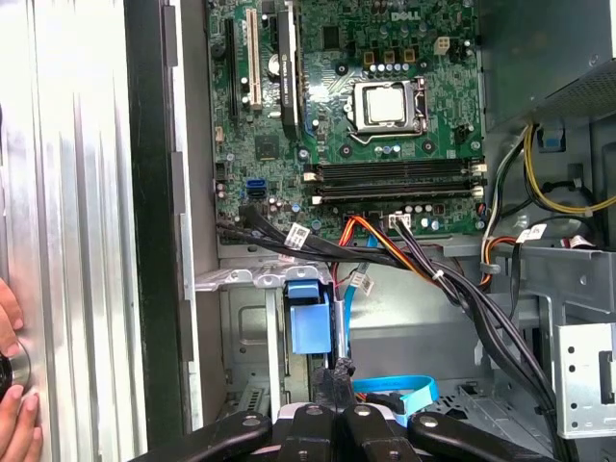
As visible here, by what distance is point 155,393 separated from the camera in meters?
0.189

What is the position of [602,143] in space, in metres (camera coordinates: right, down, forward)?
(0.271, -0.084, 0.346)

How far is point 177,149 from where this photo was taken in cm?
19.5

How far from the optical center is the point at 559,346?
0.202 meters

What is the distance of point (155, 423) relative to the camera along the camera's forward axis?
0.189 m

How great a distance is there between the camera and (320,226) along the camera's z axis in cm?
34.6

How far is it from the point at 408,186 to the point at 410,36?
13.9 centimetres

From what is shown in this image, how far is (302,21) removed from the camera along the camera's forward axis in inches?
13.71

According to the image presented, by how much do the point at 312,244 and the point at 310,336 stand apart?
87mm

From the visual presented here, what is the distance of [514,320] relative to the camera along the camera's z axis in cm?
29.7

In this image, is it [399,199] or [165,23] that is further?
[399,199]

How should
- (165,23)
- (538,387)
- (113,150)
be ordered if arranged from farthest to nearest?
1. (113,150)
2. (538,387)
3. (165,23)

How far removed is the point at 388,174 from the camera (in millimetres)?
340

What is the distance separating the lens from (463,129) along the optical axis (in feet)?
1.114

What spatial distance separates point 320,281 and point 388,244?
0.105 metres

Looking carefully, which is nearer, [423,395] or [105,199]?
[423,395]

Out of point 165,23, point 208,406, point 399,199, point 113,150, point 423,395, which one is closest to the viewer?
point 423,395

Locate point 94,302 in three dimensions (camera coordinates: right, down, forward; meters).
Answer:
(-0.207, 0.065, 0.367)

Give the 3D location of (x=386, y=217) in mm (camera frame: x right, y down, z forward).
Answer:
(68, -16, 331)

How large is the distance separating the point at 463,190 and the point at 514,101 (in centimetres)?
8.1

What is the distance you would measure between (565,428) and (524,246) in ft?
0.415

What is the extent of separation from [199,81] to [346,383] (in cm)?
27.1
